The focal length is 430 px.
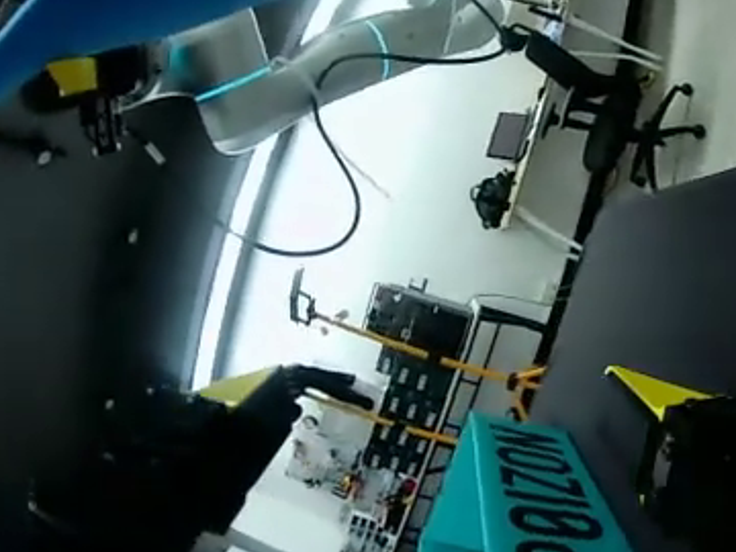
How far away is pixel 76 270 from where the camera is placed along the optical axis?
272.2cm

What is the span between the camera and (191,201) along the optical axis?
356.0cm

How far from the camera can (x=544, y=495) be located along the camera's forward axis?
0.405m

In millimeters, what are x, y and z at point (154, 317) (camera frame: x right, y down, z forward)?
(-1962, 424, 3595)

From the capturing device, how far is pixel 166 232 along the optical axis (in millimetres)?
3460

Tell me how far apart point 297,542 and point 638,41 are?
5.184 meters

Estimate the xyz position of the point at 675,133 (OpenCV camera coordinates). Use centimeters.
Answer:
(149.9, -67.4, 163.9)

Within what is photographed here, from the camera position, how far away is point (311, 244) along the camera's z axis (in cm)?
335.4

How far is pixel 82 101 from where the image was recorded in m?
0.258

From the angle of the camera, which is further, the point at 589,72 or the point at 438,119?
the point at 438,119

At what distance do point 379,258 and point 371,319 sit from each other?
521 mm

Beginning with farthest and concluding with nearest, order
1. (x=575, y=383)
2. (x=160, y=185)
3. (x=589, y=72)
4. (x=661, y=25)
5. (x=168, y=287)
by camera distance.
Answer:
(x=168, y=287) > (x=160, y=185) > (x=661, y=25) > (x=589, y=72) > (x=575, y=383)

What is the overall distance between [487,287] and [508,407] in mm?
985

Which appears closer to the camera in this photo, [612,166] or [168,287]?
[612,166]

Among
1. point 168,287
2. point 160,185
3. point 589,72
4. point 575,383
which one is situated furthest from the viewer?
point 168,287

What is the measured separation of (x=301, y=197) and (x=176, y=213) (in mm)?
1166

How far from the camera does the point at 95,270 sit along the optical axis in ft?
9.510

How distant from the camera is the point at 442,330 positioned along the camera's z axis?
280.1 centimetres

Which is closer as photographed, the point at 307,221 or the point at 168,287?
the point at 307,221

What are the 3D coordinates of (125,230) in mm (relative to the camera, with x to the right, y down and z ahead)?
(-1974, -303, 3079)

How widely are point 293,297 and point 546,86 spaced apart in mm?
2055

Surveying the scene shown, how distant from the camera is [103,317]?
3.097m

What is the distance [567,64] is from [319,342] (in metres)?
2.637
